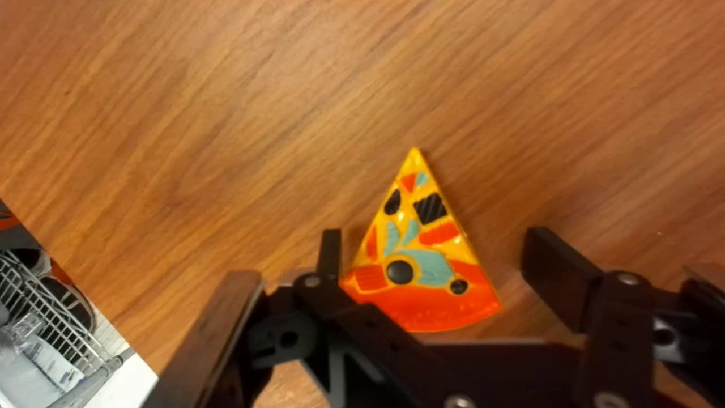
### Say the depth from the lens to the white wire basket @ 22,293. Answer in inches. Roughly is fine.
around 42 inches

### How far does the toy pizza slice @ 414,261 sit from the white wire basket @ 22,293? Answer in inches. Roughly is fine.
around 50 inches

